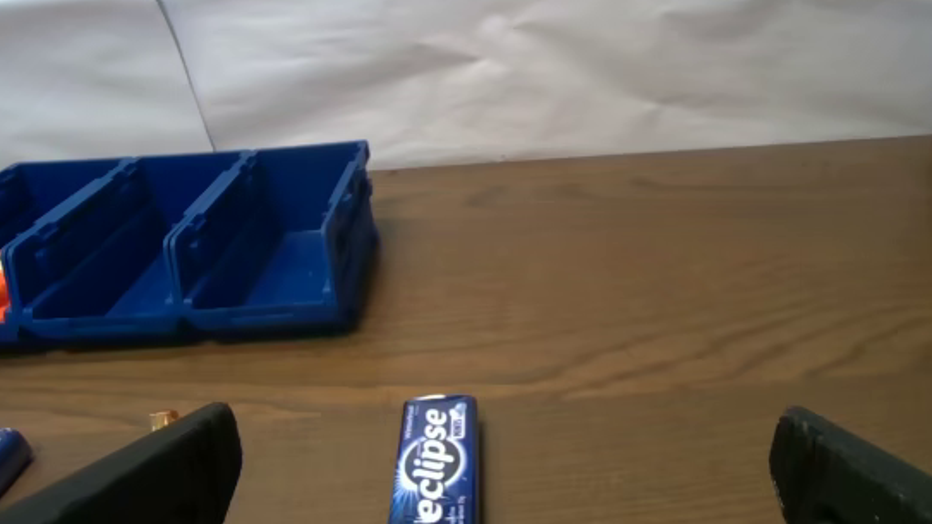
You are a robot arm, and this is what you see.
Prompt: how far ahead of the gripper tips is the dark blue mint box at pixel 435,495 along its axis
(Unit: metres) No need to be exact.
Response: Looks like 0.09m.

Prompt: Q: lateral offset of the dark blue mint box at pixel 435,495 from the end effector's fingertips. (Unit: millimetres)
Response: Probably 35mm left.

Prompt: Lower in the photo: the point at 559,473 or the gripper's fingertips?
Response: In the photo, the point at 559,473 appears lower than the gripper's fingertips.

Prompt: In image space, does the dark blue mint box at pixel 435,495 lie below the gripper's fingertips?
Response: Yes.

